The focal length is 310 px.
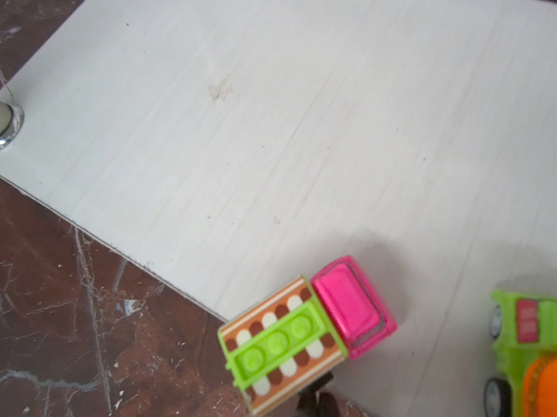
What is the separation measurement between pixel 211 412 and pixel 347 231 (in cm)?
12.5

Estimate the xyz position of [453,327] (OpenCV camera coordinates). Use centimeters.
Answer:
(6.3, 4.0, 10.0)

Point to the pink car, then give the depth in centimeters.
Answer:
(304, 335), 8.0 centimeters

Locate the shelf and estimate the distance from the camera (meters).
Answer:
[313,123], 0.149 meters

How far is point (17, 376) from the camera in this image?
0.671ft

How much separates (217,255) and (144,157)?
0.215 ft

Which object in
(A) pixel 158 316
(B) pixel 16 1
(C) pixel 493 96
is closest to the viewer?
(C) pixel 493 96

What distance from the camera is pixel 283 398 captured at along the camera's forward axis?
77 mm

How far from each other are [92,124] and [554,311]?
0.214 metres

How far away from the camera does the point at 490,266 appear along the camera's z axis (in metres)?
0.105

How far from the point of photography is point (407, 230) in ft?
0.387

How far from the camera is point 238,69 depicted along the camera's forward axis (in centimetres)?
17.4

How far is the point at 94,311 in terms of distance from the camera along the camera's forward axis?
210 mm

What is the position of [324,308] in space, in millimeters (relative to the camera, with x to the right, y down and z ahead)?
(13, 27, 84)

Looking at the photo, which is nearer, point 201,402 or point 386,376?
point 386,376

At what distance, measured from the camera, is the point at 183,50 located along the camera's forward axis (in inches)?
7.45

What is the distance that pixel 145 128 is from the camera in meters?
0.171

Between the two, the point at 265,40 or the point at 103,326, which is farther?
the point at 103,326
